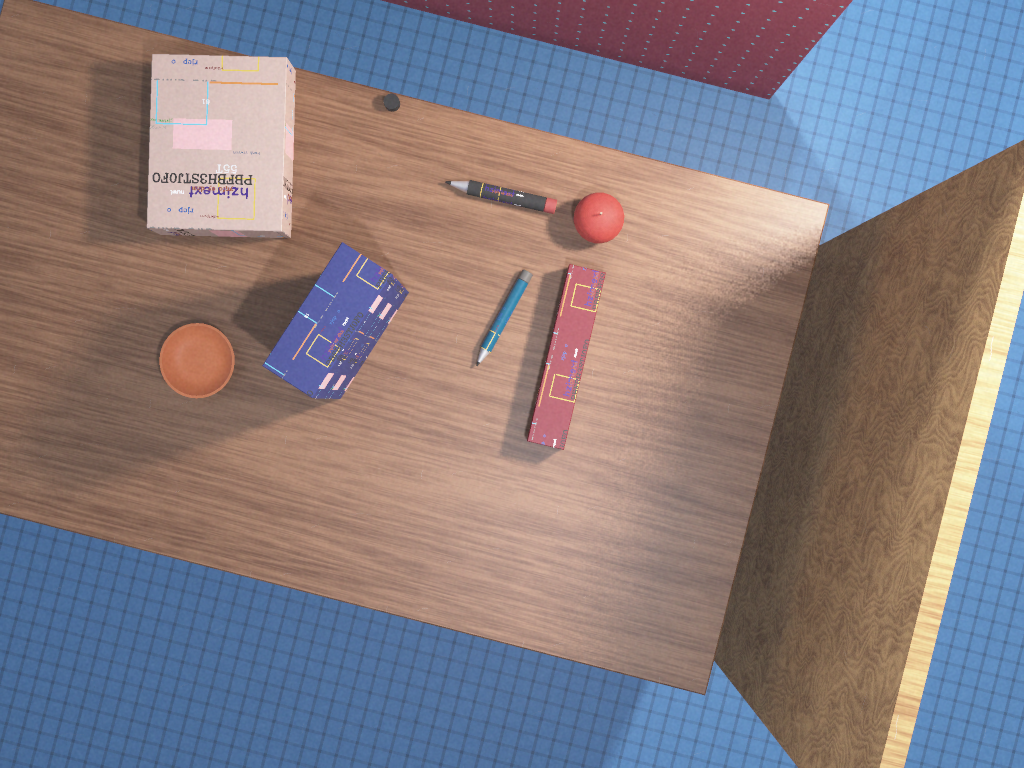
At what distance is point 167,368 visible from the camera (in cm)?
142.4

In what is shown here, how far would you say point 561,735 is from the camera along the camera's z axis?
2202 millimetres

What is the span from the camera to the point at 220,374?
1433 millimetres

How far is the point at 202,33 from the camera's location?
7.296ft

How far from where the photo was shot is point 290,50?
7.294 feet

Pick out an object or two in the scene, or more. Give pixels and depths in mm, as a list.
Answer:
- box [337, 325]: 1234 mm

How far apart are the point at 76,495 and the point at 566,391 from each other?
23.67 inches

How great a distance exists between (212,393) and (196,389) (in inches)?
0.97

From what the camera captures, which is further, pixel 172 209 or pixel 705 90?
pixel 705 90

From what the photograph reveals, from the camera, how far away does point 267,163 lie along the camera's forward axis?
1384 mm

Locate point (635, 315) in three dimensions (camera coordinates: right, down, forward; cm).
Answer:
(14.9, -8.2, 144.0)

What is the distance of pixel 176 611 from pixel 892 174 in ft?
5.09

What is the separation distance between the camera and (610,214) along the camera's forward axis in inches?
54.65

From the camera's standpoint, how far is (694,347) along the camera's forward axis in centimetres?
143.9

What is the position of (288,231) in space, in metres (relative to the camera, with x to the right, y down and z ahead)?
(-0.266, -0.182, 1.424)

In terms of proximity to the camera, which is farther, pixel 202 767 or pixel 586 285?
pixel 202 767

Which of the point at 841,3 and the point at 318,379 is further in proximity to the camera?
the point at 841,3

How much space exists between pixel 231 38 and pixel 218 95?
91.1cm
